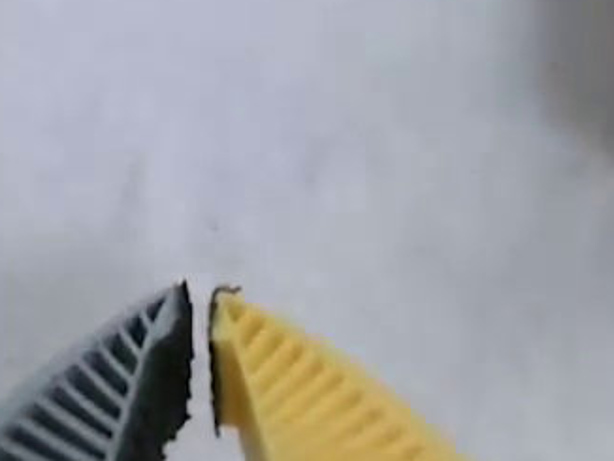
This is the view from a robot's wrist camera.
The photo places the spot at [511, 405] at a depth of one hundred sixty-seven millimetres.
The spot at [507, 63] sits one hundred ninety-four millimetres from the camera.
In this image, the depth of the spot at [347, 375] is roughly one hundred nine millimetres.
